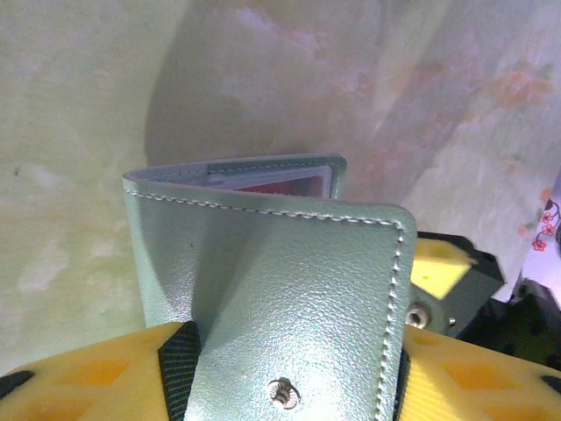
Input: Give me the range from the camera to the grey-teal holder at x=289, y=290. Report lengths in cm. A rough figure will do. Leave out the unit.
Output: 8
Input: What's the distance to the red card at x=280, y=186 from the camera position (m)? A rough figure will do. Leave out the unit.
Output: 0.12
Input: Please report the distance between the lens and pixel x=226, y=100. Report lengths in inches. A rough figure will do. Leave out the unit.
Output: 4
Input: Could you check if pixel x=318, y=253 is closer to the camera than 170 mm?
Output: Yes
